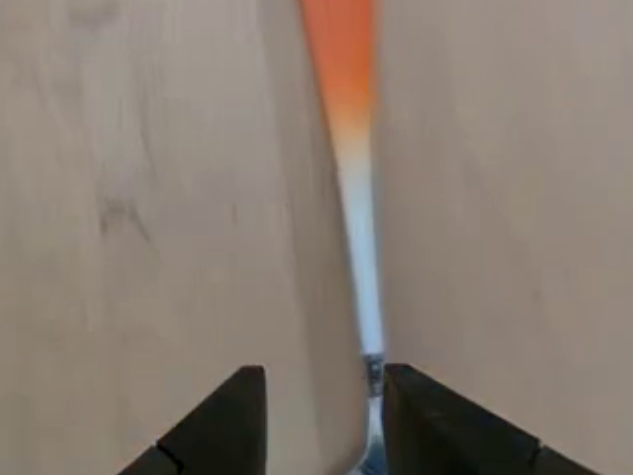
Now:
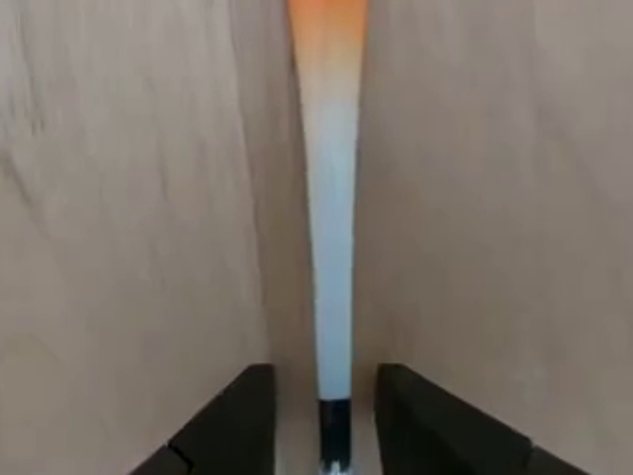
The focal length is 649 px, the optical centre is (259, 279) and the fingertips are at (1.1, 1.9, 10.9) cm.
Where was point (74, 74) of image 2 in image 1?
[178, 155]
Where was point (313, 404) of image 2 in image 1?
[357, 358]
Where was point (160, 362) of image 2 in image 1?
[235, 340]
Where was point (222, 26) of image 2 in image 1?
[271, 124]
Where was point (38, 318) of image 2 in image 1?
[152, 314]
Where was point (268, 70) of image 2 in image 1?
[300, 152]
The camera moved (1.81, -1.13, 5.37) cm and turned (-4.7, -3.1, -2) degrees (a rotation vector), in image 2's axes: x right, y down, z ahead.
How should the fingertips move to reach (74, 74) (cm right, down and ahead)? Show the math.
Same point in image 1: (178, 155)
Lens distortion: small
Without the rotation = (178, 155) rotated by (4.7, 3.1, 2) degrees = (218, 97)
Shift in x = 218 - 74 = 144 px
Pixels from centre = 218 - 259 = -41 px
Depth = (focal length * move right - pixels from centre * move ahead) / shift = (649 * 1.81 - (-41) * 5.37) / 144 = (1174.69 - (-220.17)) / 144 = 1394.86 / 144 = 9.7 cm
Right of the camera = (x - centre x) * depth / focal length = (74 - 259) * 9.7 / 649 = -2.8 cm
Down from the camera = (y - centre y) * depth / focal length = (74 - 279) * 9.7 / 649 = -3.1 cm
From the fingertips = (right, down, depth) - fingertips = (-2.8, -3.1, 9.7) - (1.1, 1.9, 10.9) = (-3.9, -5.0, -1.2) cm
Between the fingers? no
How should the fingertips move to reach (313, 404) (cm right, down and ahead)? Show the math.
Same point in image 1: (357, 358)
Lens distortion: small
Without the rotation = (357, 358) rotated by (4.7, 3.1, 2) degrees = (391, 309)
Shift in y = 309 - 404 = -95 px
Pixels from centre = 309 - 279 = 30 px
Depth = (focal length * move down - pixels from centre * move ahead) / shift = (649 * (-1.13) - 30 * 5.37) / (-95) = (-733.37 - 161.1) / (-95) = -894.47 / (-95) = 9.4 cm
Right of the camera = (x - centre x) * depth / focal length = (313 - 259) * 9.4 / 649 = 0.8 cm
Down from the camera = (y - centre y) * depth / focal length = (404 - 279) * 9.4 / 649 = 1.8 cm
From the fingertips = (right, down, depth) - fingertips = (0.8, 1.8, 9.4) - (1.1, 1.9, 10.9) = (-0.3, -0.1, -1.5) cm
Between the fingers? yes
